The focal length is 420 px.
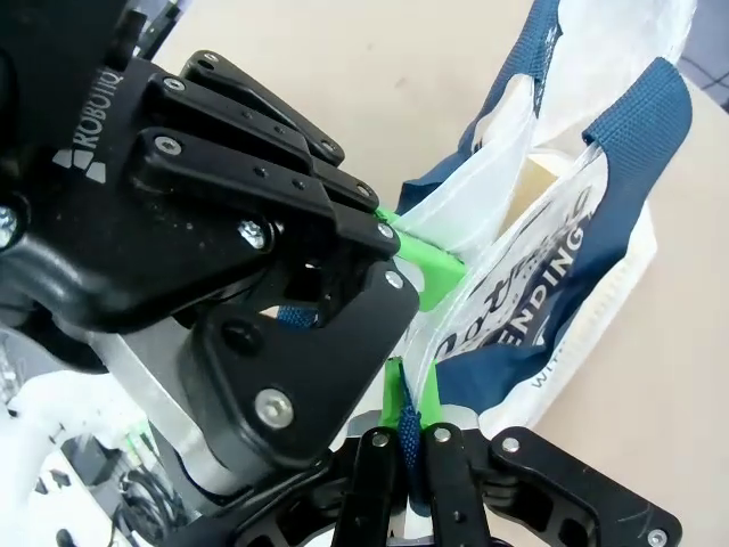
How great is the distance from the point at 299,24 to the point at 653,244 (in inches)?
18.52

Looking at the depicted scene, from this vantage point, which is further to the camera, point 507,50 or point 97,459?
point 97,459

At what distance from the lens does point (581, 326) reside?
0.329 m

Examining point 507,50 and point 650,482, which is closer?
point 650,482

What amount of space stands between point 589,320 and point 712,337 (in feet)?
0.430

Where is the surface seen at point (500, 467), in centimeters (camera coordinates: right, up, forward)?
(3.4, -4.4, 9.0)

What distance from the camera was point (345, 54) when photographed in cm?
42.5

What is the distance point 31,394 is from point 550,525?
626mm

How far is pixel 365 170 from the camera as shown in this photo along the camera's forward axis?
0.411 metres

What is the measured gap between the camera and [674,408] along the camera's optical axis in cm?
29.0

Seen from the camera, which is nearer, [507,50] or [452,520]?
[452,520]

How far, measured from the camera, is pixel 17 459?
372 millimetres

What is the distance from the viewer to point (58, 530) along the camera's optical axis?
0.685 metres

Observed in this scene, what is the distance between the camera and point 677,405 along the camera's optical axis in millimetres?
290

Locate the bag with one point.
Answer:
(547, 295)

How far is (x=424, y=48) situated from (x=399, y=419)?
409 mm

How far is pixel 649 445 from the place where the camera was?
11.70 inches

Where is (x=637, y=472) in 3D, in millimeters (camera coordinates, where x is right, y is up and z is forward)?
(261, -174, 299)
